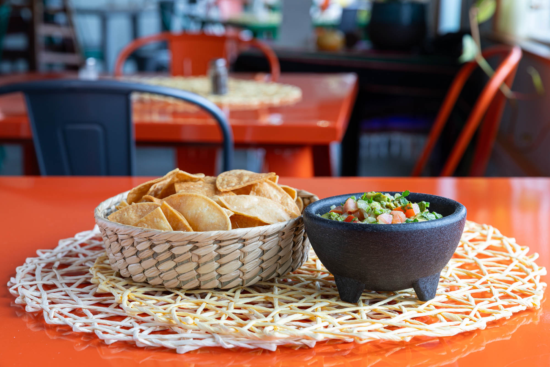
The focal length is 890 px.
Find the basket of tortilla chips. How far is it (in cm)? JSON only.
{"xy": [206, 229], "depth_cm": 85.7}
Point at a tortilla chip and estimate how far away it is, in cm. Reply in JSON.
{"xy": [256, 208], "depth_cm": 89.2}
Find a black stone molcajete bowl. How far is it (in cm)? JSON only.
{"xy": [385, 247], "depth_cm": 78.9}
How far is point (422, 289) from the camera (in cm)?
81.9
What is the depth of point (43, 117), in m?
1.52
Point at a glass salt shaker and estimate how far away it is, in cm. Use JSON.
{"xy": [218, 76], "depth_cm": 205.2}
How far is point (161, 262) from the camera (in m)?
0.83
